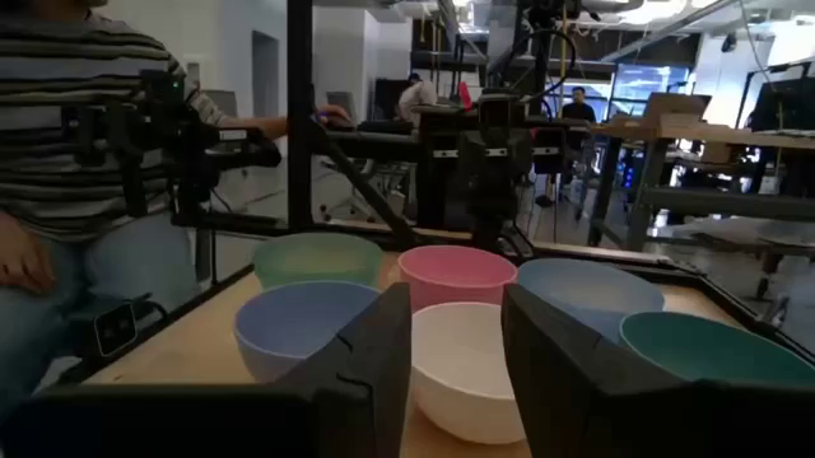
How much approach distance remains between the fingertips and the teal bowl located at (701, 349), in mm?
It's 252 millimeters.
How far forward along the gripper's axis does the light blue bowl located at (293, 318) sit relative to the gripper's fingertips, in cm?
About 27.2 centimeters along the axis.
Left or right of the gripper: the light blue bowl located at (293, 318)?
The light blue bowl located at (293, 318)? left.
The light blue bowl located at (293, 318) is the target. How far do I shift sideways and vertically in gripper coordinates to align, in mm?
Shift 131 millimeters to the left and 180 millimeters down.
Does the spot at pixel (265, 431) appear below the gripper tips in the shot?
Yes.
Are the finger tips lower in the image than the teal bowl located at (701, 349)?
No.
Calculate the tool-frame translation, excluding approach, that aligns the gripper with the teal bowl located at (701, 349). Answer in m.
To center the teal bowl located at (701, 349) on the tool axis, the gripper moves 0.283 meters to the right and 0.203 meters down.
